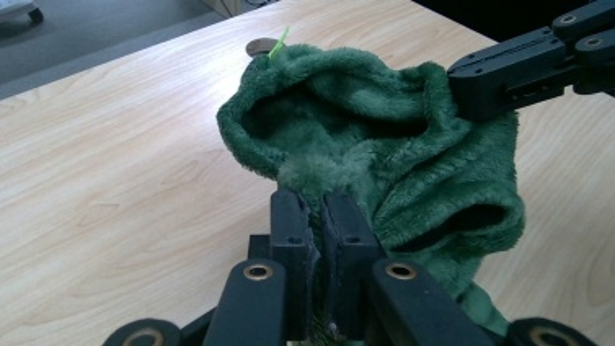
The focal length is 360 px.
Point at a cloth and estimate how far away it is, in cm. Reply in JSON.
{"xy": [336, 123], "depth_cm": 16.0}
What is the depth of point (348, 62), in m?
0.152
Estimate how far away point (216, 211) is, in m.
0.278
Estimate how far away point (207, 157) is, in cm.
31.2
